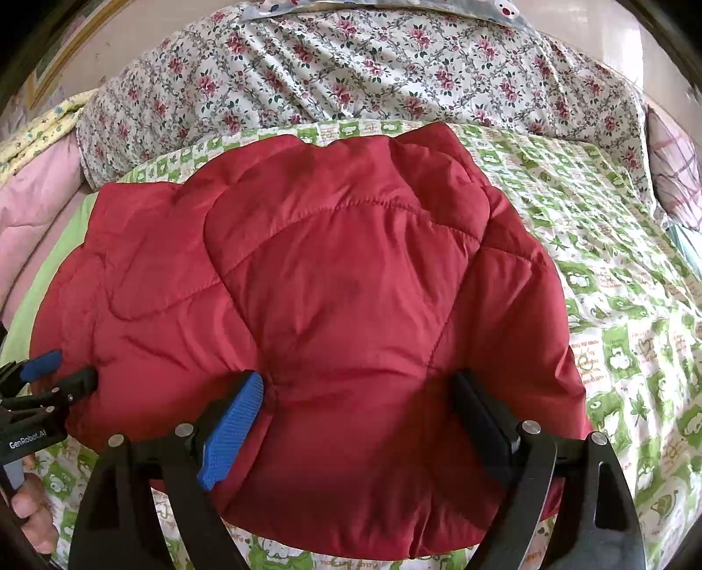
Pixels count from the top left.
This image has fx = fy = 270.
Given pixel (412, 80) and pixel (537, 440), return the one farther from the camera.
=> pixel (412, 80)
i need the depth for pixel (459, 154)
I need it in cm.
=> 18
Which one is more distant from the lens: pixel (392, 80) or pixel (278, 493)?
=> pixel (392, 80)
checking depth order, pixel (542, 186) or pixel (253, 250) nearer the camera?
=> pixel (253, 250)
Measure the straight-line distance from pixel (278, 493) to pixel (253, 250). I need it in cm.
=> 11
